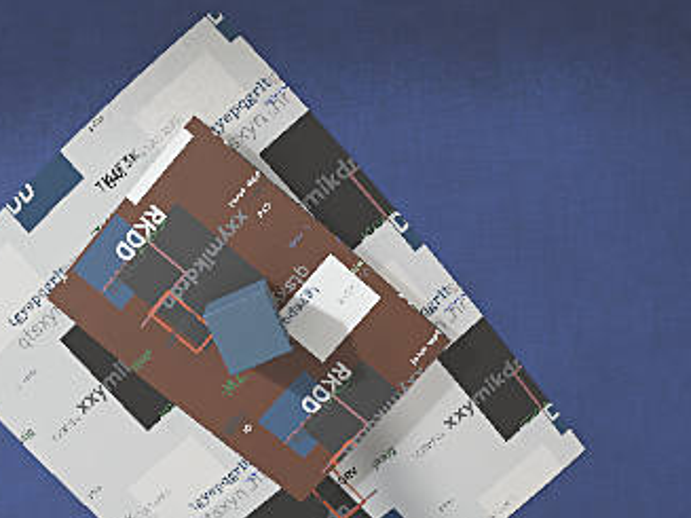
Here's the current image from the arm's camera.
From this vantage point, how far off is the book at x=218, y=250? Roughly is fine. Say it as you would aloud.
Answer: three hundred sixty-seven millimetres
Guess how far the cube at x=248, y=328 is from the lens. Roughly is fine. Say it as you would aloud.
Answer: three hundred thirty-nine millimetres
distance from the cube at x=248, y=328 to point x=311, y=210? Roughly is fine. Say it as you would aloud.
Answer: eighty-four millimetres
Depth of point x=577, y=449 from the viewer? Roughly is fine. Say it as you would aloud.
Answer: four hundred thirty-one millimetres
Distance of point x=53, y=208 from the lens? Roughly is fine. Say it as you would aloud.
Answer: three hundred sixty-eight millimetres
